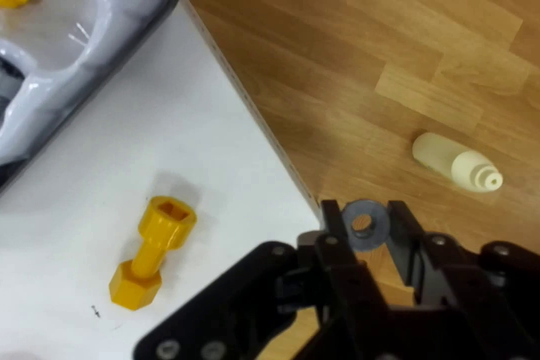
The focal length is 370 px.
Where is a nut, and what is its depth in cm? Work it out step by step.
Location: (133, 290)
Edge pixels: (112, 277), (155, 295)
Size in the image = sqrt((155 - 112)^2 + (295 - 277)^2) = 47 px
Actual size ≈ 2.8 cm
Distance from the camera = focal length * actual size / size in the image = 370 * 2.8 / 47 = 22.0 cm
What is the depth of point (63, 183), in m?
0.223
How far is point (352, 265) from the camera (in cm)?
10.6
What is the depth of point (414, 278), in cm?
13.6
